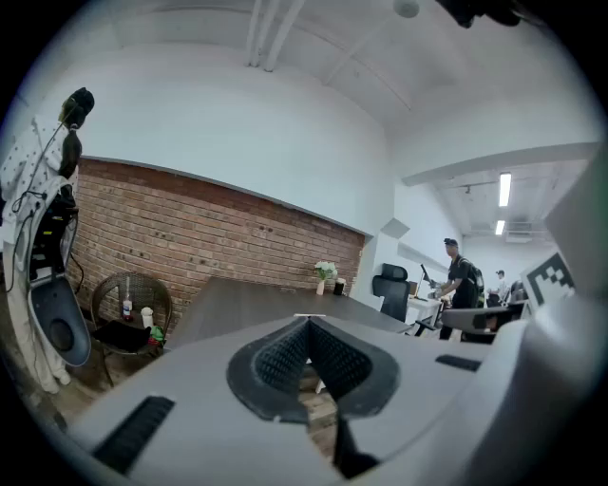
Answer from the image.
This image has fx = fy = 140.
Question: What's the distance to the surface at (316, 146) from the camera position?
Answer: 113.5 cm

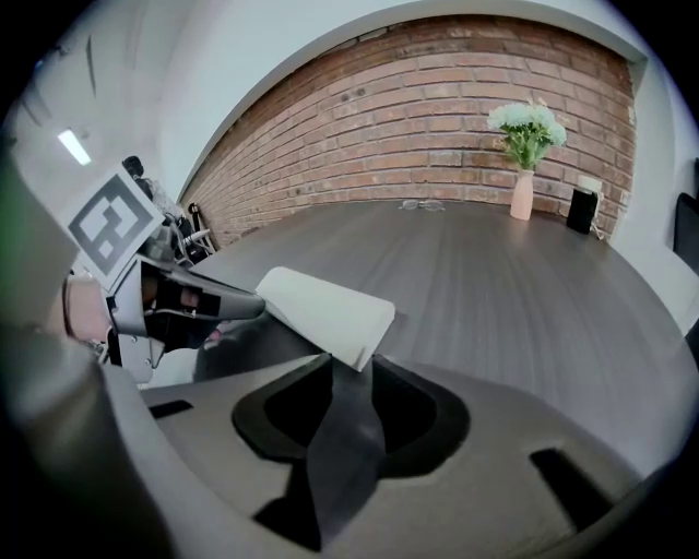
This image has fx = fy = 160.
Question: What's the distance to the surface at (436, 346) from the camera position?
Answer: 12.0 cm

